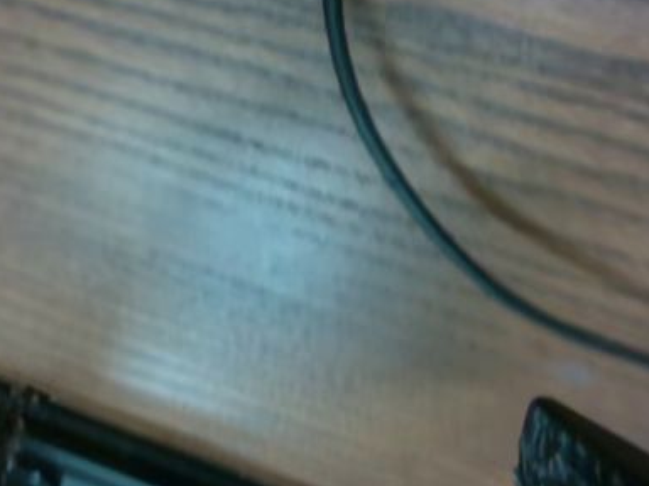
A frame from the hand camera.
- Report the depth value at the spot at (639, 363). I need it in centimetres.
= 17.2
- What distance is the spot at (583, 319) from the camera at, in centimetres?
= 16.6
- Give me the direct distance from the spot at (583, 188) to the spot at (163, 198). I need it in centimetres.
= 11.2
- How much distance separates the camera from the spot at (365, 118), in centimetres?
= 13.5
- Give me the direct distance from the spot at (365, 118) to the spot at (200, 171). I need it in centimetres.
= 4.8
